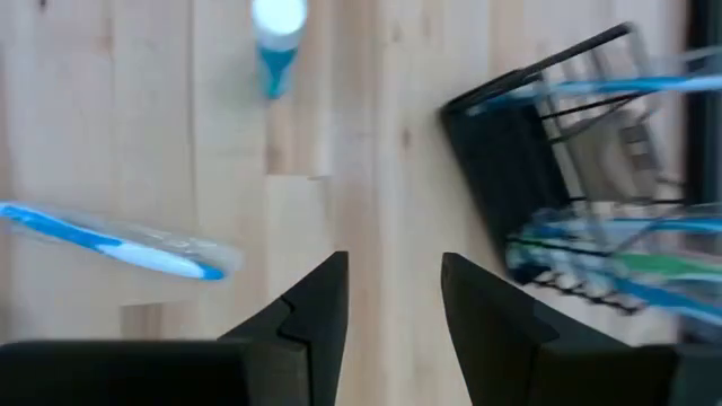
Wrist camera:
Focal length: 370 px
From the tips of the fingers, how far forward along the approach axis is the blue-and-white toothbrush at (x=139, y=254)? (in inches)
3.8
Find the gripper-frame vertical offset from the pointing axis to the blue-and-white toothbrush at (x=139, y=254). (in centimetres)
down: 4.8
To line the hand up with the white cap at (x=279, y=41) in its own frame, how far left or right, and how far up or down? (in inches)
left: 1.9, up: 2.6
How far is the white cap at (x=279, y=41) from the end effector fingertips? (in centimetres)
11.8
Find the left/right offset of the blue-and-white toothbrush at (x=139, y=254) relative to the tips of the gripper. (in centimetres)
left: 14.3
